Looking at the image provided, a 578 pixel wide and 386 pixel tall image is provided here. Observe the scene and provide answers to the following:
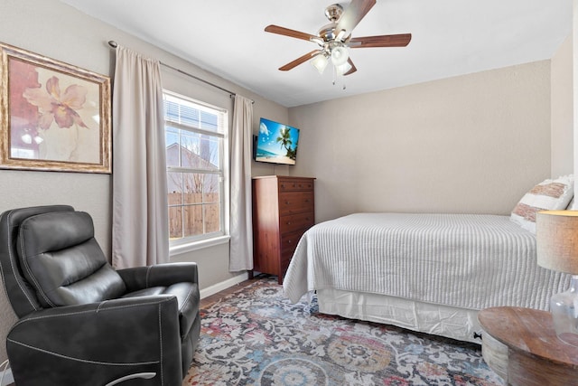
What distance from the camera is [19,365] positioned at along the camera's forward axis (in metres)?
1.24

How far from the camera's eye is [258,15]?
2.16m

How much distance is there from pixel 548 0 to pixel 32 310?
385 centimetres

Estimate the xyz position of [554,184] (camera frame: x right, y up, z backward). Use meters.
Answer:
(2.22, 0.07, -2.27)

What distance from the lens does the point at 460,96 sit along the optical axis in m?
3.39

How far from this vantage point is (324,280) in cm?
242

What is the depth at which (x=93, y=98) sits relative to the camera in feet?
6.88

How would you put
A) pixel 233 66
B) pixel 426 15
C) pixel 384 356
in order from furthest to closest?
pixel 233 66 > pixel 426 15 > pixel 384 356

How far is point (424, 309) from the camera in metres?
2.10

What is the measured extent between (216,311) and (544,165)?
152 inches

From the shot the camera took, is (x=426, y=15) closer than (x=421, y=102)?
Yes

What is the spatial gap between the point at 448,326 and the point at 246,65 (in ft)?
10.2

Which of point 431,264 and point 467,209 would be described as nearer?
point 431,264

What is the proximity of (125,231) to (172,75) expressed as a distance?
159 cm

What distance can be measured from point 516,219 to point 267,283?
269 cm

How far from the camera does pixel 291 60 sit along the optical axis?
296 cm

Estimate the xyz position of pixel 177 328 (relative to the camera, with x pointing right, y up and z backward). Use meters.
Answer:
(-0.55, -0.67, -1.34)

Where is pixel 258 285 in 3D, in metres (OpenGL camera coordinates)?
(-0.38, -1.14, -3.35)

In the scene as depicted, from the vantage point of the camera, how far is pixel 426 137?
11.8 feet

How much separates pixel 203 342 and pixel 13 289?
122 centimetres

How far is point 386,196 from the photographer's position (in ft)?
12.6

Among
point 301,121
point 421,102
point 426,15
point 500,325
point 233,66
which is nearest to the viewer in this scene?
point 500,325

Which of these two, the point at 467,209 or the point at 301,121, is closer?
the point at 467,209
